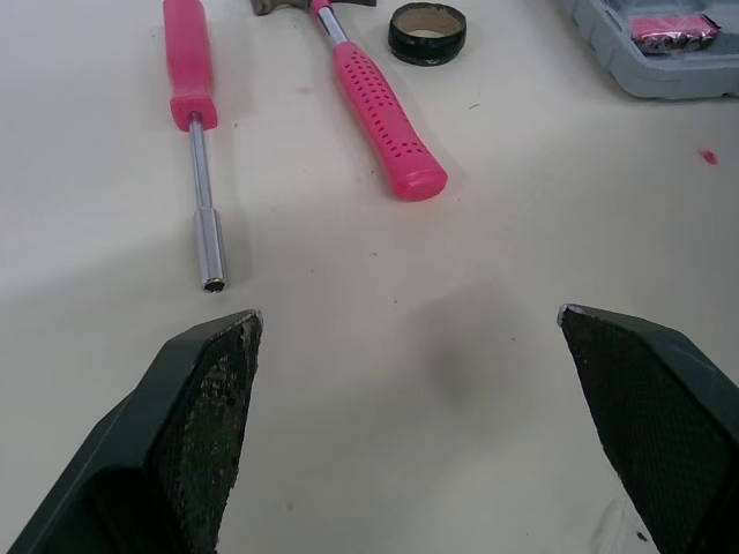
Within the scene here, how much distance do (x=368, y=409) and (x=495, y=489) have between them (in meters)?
0.038

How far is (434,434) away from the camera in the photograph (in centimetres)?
12.2

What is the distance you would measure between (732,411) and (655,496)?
0.066ft

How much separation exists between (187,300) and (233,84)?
10.5 cm

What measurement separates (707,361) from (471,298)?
3.09 inches

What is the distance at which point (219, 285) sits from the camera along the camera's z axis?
141 millimetres

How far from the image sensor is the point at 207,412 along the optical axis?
0.227ft

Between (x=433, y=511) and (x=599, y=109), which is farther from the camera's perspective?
(x=599, y=109)

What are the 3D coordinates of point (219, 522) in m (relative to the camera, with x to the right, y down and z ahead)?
(-0.024, 0.039, 0.073)

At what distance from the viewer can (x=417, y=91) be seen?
19.5cm

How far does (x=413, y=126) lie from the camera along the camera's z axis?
0.186m

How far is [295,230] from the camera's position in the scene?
15.5 cm

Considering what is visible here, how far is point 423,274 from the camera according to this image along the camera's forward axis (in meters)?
0.149

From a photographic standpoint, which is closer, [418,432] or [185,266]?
[418,432]

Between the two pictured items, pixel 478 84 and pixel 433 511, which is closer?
pixel 433 511

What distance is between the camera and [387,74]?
0.665 ft

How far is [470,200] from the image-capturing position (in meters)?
0.166

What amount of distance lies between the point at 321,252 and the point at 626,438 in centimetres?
10.2

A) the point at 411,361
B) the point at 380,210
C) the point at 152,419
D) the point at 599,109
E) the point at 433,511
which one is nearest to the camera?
the point at 152,419

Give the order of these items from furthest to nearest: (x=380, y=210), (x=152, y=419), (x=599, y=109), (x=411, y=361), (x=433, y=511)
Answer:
(x=599, y=109) → (x=380, y=210) → (x=411, y=361) → (x=433, y=511) → (x=152, y=419)

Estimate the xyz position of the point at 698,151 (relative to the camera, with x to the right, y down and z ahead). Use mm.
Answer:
(136, -54, 183)

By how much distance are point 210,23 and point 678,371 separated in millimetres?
238

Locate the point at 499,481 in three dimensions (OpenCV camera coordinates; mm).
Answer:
(33, 51, 113)
